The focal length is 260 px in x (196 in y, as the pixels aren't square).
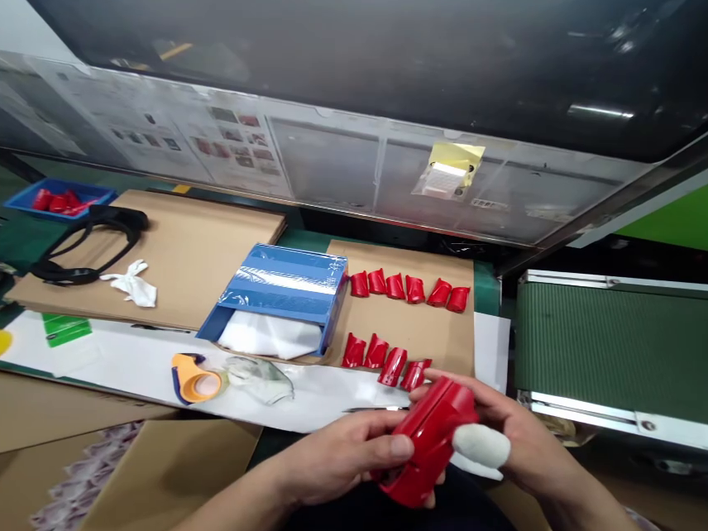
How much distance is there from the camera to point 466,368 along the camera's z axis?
0.65 m

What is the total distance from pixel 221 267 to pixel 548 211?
0.82 meters

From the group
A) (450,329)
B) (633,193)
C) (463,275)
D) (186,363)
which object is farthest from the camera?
(463,275)

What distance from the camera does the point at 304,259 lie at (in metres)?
0.65

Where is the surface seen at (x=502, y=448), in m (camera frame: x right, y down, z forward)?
(0.112, 0.182, 0.183)

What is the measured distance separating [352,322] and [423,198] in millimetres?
463

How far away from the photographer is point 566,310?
53.2cm

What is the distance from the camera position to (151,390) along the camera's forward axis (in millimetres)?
638

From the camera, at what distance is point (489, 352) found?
69.7cm

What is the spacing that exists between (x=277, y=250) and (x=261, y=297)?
6.19 inches

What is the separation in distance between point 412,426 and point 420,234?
55.21 inches

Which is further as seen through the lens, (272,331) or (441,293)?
(441,293)

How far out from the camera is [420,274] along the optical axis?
798 mm

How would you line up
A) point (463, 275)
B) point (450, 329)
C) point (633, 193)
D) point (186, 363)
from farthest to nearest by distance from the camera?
point (463, 275) → point (450, 329) → point (186, 363) → point (633, 193)

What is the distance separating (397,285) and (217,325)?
1.569 ft

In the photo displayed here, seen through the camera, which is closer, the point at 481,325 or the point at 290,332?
the point at 290,332

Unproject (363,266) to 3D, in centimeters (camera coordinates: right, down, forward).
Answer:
(3.0, 0.5, 81.3)

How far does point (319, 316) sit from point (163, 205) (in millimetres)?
701

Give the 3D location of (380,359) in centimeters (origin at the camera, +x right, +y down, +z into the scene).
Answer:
(6.7, 31.6, 65.5)

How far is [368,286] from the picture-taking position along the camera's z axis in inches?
30.30

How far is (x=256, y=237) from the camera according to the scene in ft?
2.55

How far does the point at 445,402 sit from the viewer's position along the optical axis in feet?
0.68

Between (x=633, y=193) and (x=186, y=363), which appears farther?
(x=186, y=363)
